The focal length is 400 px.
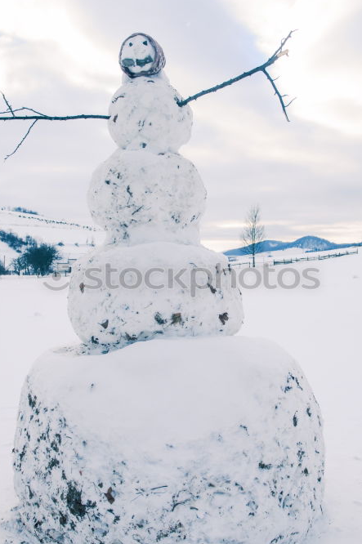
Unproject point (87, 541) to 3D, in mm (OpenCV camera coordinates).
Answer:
(-601, 1724, 2491)

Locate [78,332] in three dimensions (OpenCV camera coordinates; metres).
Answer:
(-0.81, 0.48, 3.10)

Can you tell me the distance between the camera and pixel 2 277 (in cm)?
5145

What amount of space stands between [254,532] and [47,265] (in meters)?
55.3

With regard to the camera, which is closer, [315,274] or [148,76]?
[148,76]

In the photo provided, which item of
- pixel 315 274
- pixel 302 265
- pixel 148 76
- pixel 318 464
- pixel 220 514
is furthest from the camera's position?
pixel 302 265

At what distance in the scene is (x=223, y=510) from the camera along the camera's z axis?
2.42 m

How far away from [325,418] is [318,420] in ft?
12.7

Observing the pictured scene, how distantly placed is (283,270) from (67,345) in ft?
103

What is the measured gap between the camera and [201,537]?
2393 millimetres

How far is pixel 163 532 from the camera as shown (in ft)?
7.78

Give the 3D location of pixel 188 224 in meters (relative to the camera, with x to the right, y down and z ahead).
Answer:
(0.06, -0.41, 3.41)

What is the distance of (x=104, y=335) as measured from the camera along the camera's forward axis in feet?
9.74

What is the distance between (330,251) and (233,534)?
182ft

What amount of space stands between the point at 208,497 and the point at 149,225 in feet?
6.56

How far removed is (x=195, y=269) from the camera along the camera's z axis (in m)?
2.92

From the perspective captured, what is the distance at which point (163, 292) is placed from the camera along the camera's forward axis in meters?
2.86

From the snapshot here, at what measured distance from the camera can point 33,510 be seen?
2.77 m

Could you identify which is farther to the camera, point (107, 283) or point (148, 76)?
point (148, 76)

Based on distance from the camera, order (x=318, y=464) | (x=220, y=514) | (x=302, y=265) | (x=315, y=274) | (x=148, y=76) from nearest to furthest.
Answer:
(x=220, y=514)
(x=318, y=464)
(x=148, y=76)
(x=315, y=274)
(x=302, y=265)

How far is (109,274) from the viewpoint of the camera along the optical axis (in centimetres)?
293

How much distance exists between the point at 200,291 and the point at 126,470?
129 cm
